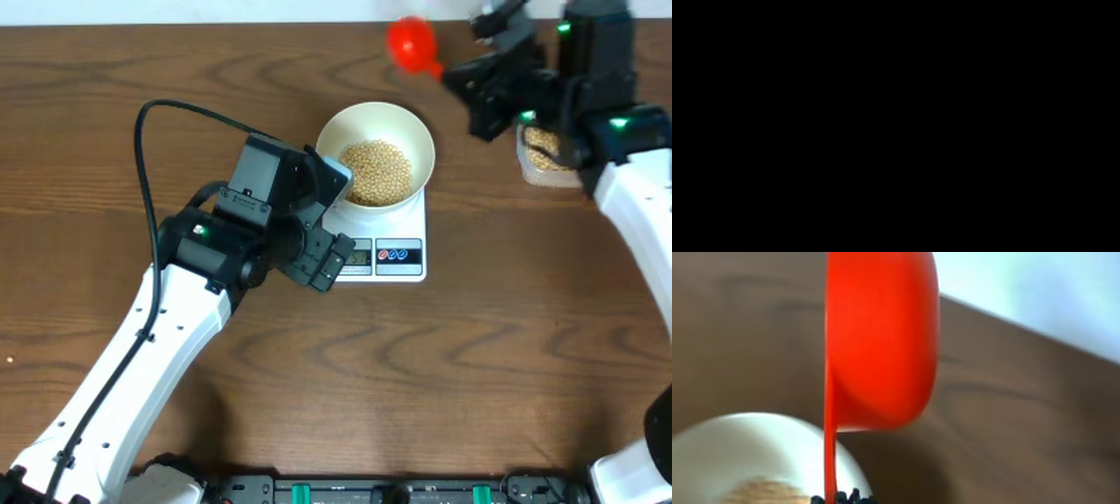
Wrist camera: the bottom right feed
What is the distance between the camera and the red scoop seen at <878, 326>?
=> 10.5 cm
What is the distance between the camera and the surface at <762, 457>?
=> 32.4 cm
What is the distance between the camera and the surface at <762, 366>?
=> 45.5 cm
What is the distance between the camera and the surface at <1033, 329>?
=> 45.1 cm
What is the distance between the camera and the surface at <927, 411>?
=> 41.5 cm
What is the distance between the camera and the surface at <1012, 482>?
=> 37.7 cm
